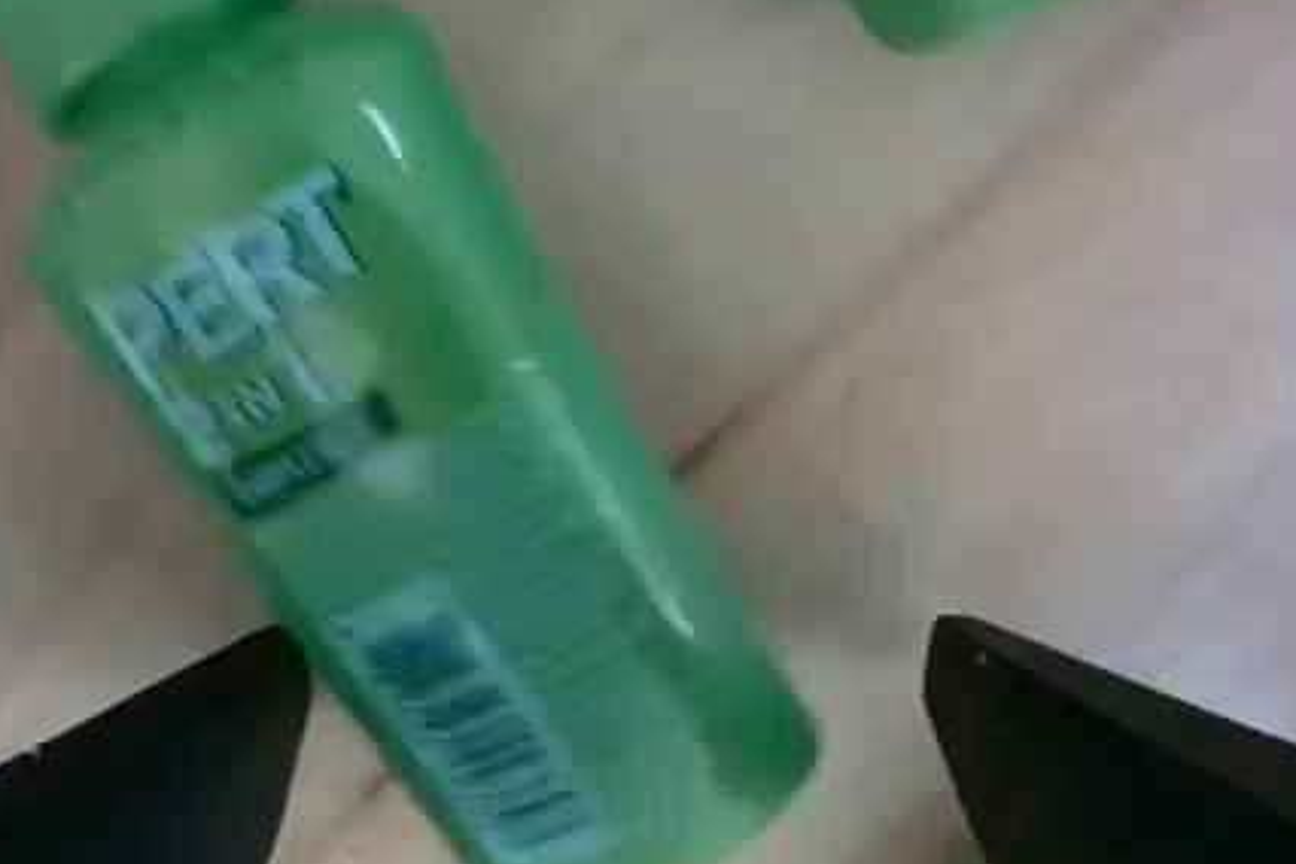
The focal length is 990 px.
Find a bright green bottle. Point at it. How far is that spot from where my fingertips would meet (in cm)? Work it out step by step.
Where the fingertips would meet: at (639, 678), depth ≈ 10.9 cm
Bright green bottle: at (427, 485), depth ≈ 7.8 cm
Forward = object depth − fingertip depth = 7.8 − 10.9 = -3.1 cm
Right of the fingertips ≈ -2.0 cm
Down from the fingertips ≈ -2.0 cm
Total distance = √(forward² + right² + down²) = √((-3.1)² + (-2.0)² + (-2.0)²) = 4.2 cm
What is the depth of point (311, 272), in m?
0.072
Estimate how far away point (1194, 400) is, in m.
0.100
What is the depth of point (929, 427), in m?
0.100
